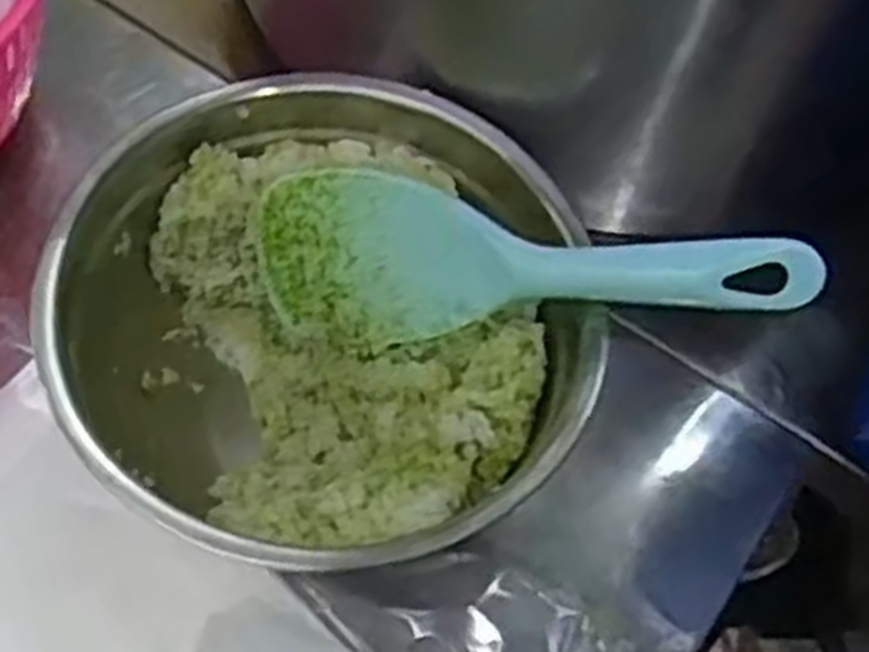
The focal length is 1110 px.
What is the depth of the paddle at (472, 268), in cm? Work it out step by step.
Edges: (260, 207), (817, 297)
Real size ~ 20.4 cm
Apparent size = sqrt((817 - 260)**2 + (297 - 207)**2) = 564 px
Distance = focal length * real size / apparent size = 1110 * 20.4 / 564 = 40.1 cm
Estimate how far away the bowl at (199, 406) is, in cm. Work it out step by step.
Edges: (30, 322), (608, 322)
Real size ~ 22.5 cm
Apparent size = 608 - 30 = 578 px
Distance = focal length * real size / apparent size = 1110 * 22.5 / 578 = 43.2 cm
